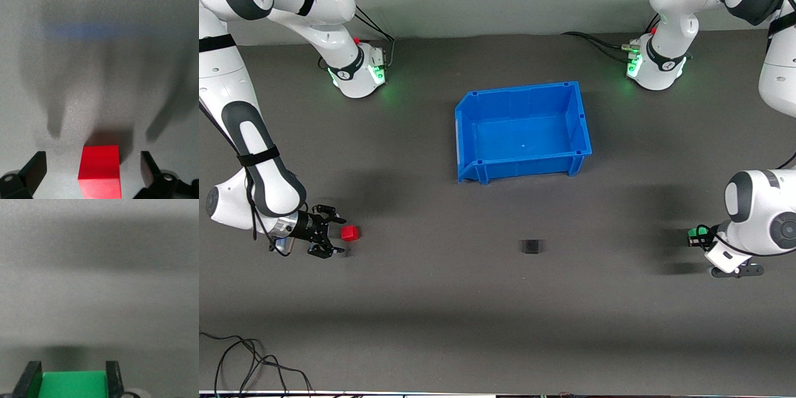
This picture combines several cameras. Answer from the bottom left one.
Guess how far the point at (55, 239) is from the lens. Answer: 151 mm from the camera.
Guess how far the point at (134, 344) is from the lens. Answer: 174 mm from the camera.
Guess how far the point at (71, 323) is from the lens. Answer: 169 mm from the camera.
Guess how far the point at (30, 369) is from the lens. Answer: 151 mm from the camera.
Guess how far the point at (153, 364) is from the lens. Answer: 179 mm from the camera.
